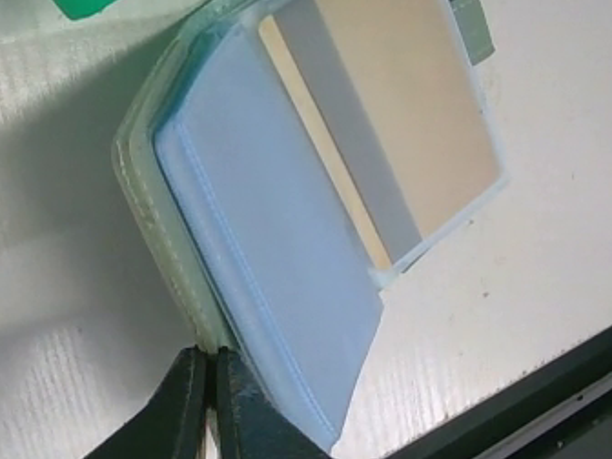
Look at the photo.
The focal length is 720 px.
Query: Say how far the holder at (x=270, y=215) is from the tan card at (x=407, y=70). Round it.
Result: Close to 8 cm.
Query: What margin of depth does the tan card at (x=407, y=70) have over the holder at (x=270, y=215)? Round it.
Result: The tan card at (x=407, y=70) is 5 cm farther back.
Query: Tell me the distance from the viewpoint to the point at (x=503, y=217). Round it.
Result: Estimated at 27 cm.
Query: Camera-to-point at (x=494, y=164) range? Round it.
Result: I'd estimate 24 cm.
